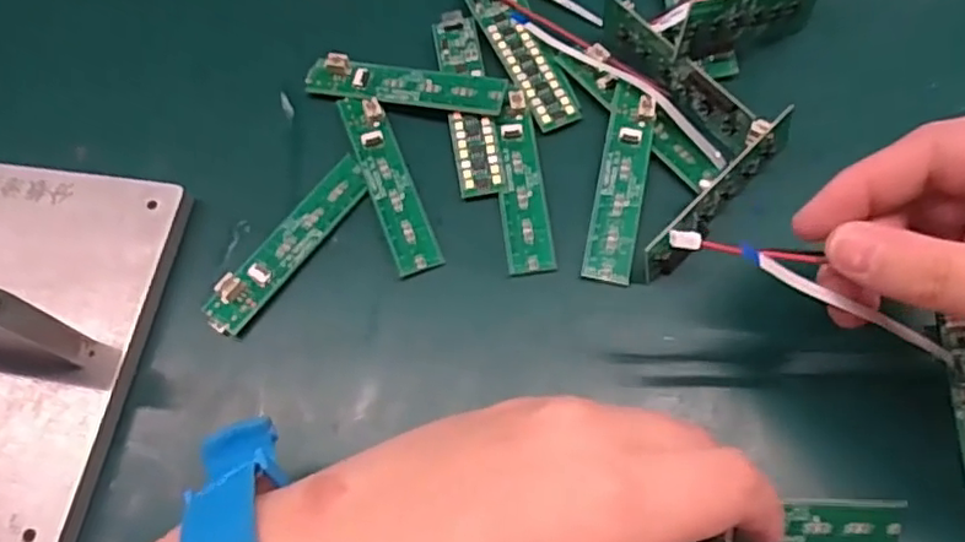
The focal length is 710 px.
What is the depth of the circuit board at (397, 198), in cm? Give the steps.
Edges: (358, 99), (422, 270)
Actual size ≈ 7.1 cm
Apparent size = √((422 - 358)² + (270 - 99)²) = 183 px
Depth = focal length · actual size / apparent size = 710 · 7.1 / 183 = 27.5 cm
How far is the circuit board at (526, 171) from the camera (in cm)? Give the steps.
Edges: (509, 91), (533, 274)
Actual size ≈ 7.1 cm
Apparent size = √((533 - 509)² + (274 - 91)²) = 185 px
Depth = focal length · actual size / apparent size = 710 · 7.1 / 185 = 27.2 cm
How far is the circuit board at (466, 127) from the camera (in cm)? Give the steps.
Edges: (451, 11), (484, 196)
Actual size ≈ 7.6 cm
Apparent size = √((484 - 451)² + (196 - 11)²) = 188 px
Depth = focal length · actual size / apparent size = 710 · 7.6 / 188 = 28.7 cm
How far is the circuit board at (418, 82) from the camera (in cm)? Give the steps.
Edges: (309, 71), (505, 96)
Actual size ≈ 8.0 cm
Apparent size = √((505 - 309)² + (96 - 71)²) = 198 px
Depth = focal length · actual size / apparent size = 710 · 8.0 / 198 = 28.7 cm
